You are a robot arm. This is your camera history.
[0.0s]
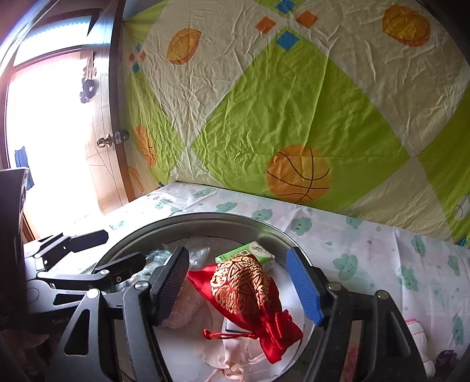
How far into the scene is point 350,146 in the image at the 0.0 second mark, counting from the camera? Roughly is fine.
Roughly 278mm
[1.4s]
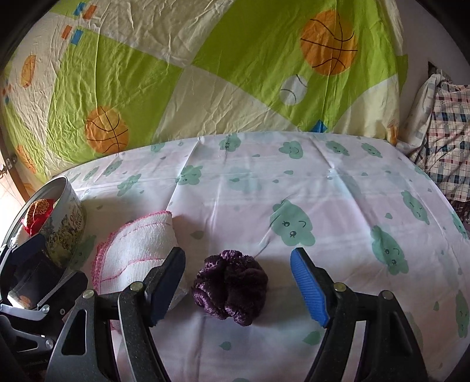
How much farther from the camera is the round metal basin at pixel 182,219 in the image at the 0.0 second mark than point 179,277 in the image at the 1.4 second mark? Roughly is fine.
189mm
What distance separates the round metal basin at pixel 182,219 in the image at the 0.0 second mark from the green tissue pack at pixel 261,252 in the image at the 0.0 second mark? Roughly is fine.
Roughly 139mm
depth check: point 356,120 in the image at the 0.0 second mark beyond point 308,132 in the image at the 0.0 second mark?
No
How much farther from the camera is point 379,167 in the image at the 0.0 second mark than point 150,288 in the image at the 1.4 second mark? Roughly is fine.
196mm
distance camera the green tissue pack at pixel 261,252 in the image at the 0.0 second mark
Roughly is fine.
Roughly 237mm
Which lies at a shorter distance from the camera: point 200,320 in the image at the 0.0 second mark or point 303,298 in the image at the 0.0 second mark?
Point 303,298 in the image at the 0.0 second mark
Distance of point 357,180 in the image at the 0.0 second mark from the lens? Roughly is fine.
Roughly 306mm
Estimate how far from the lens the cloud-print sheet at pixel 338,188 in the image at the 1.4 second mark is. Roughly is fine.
Roughly 214mm
